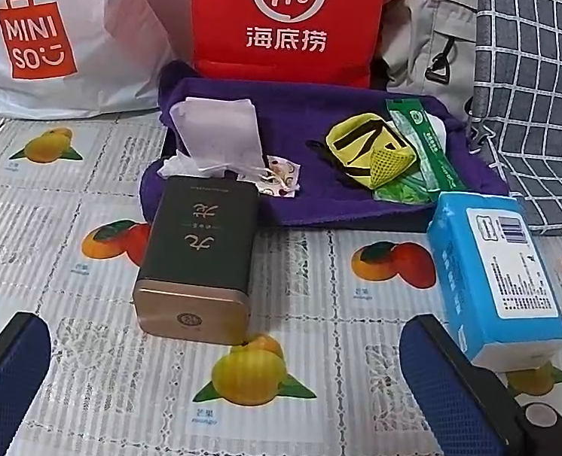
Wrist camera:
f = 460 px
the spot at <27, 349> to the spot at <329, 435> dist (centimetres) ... 26.5
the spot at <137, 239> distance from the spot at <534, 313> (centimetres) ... 34.9
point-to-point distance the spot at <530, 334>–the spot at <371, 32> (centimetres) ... 38.8
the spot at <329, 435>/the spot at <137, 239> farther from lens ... spot at <137, 239>
